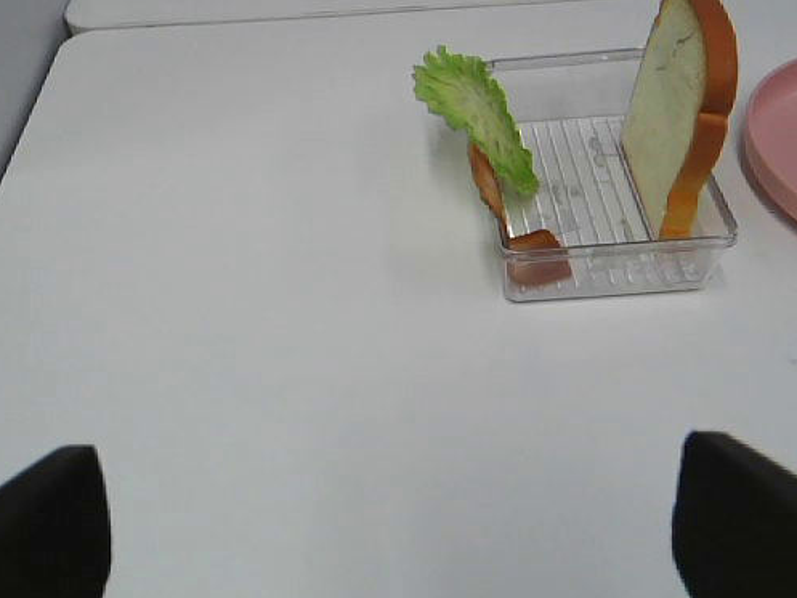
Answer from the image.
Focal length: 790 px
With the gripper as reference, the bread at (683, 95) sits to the right.
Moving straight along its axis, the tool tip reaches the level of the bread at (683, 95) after 35.3 cm.
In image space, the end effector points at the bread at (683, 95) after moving up.
